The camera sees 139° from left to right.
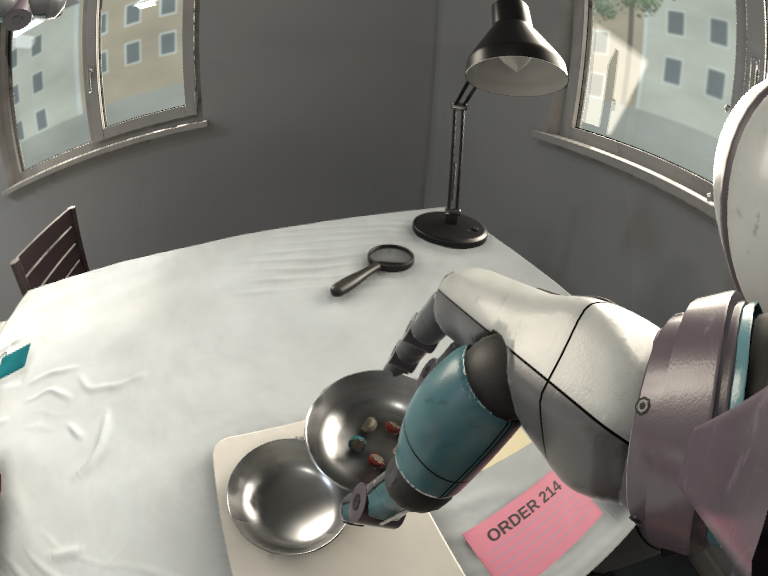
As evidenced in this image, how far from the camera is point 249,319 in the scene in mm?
421

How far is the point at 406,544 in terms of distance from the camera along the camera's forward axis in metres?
0.188

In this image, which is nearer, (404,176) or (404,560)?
(404,560)

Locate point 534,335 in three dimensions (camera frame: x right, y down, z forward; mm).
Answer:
(42, 13, 81)

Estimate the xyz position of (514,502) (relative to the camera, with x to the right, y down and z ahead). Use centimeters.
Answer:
(11.9, 19.6, 22.5)

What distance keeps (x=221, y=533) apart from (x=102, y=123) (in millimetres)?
1890

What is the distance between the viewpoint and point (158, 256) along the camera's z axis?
565 millimetres

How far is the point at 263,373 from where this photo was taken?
345 millimetres

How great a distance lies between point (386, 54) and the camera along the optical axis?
4.529 feet

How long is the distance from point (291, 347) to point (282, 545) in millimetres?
246

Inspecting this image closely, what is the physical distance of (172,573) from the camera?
0.472 ft

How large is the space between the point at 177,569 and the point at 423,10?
84.70 inches

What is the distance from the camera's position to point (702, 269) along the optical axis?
563 millimetres

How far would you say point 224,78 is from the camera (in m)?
1.156

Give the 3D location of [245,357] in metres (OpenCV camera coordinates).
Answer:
(-0.174, 0.087, 0.364)

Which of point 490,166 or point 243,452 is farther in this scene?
point 490,166

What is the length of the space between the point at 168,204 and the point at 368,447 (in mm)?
1726

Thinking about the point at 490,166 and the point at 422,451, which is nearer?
the point at 422,451

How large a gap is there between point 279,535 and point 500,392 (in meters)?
0.222

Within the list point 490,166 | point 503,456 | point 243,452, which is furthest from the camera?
point 490,166

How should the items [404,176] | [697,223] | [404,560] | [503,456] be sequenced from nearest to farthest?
[404,560] < [503,456] < [697,223] < [404,176]

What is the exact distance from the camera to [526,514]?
0.213 metres

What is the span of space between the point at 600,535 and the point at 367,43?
1914mm
